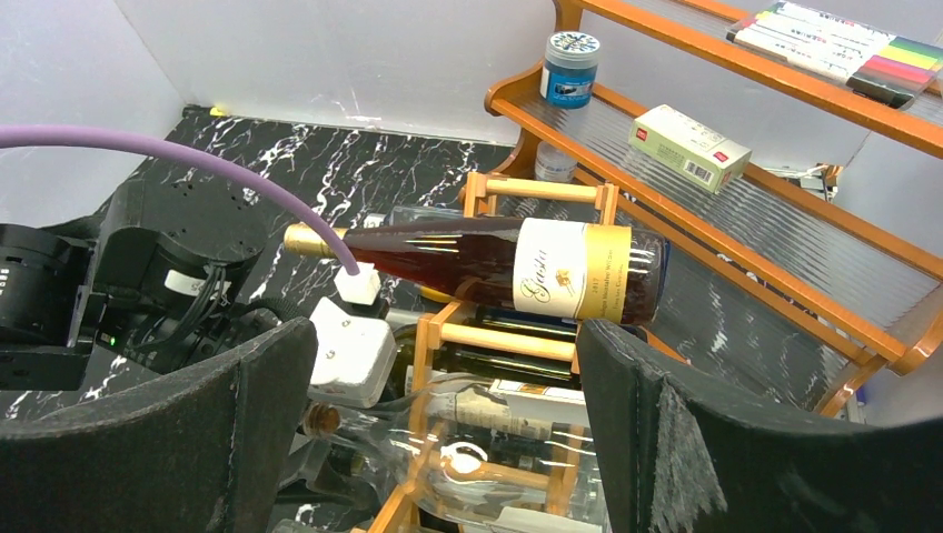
Input: Can you confirm whether the rack near <836, 280> is to the right of the gripper? Yes or no?
Output: Yes
Input: Tell me the move, in the camera's own directions (left/right, up/down, forward/back), that brings the bottle near <564, 269> to where the rack near <836, 280> is.
Output: Right: 258 mm, then down: 10 mm, then forward: 78 mm
